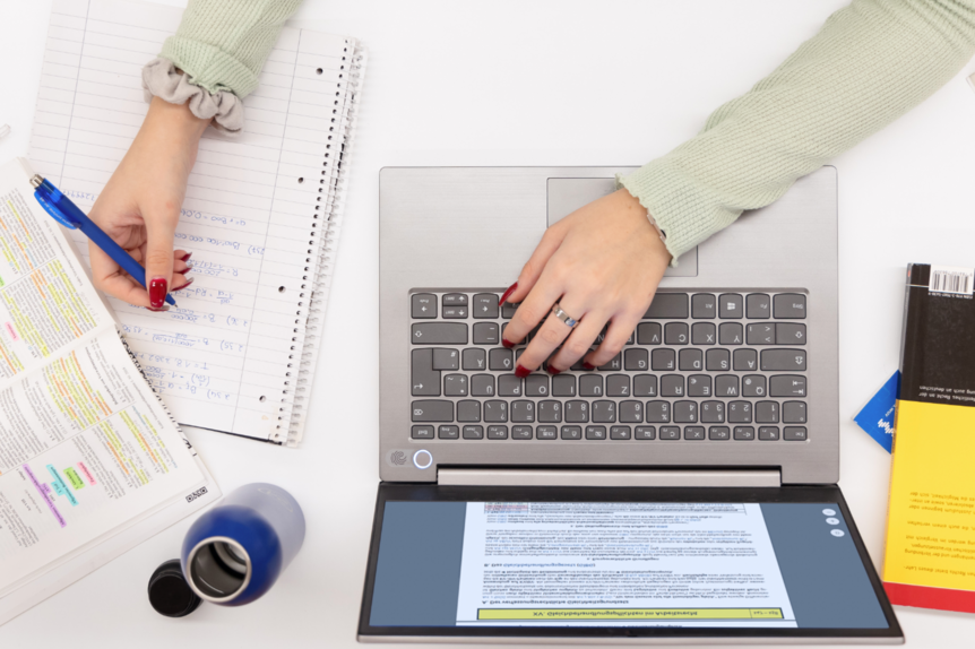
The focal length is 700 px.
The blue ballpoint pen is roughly 0.01 meters across.
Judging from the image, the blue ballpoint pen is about 0.13 meters long.
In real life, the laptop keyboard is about 0.28 meters long.
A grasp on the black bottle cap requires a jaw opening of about 0.04 meters.
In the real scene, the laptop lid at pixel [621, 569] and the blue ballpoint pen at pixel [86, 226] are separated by 0.42 meters, point to point.
